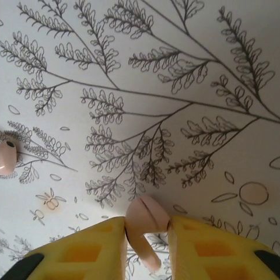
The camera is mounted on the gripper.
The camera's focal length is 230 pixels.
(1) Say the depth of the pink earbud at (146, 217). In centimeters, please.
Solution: approx. 8.7 centimeters
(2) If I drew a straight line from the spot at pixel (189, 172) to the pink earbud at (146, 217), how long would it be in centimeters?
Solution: approx. 2.4 centimeters
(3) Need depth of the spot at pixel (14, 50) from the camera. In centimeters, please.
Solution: approx. 9.6 centimeters
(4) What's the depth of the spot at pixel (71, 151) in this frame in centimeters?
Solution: approx. 10.1 centimeters
